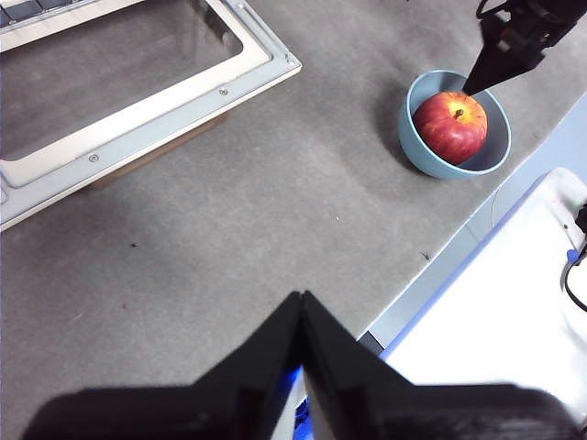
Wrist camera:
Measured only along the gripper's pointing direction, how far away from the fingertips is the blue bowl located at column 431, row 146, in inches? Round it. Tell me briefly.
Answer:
12 inches more.
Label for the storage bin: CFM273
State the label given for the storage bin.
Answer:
CFM273
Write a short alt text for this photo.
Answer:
A gripper's view of a grey surface with a metal-framed object and a piece of fruit in a bowl.
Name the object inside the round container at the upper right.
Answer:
a red apple
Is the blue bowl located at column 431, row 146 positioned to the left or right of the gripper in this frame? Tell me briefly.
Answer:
Right, I think.
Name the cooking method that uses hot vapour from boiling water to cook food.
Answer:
steaming
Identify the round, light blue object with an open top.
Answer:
a bowl
